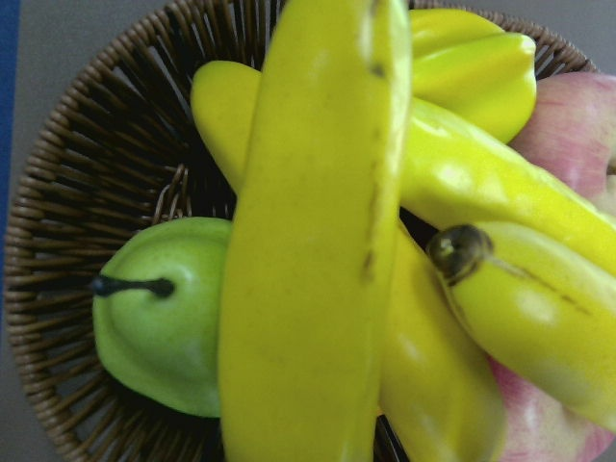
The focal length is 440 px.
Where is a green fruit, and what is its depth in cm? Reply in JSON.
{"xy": [155, 326], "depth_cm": 11.8}
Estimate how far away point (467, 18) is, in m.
0.17
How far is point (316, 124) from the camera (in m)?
0.10
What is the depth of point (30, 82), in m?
0.18
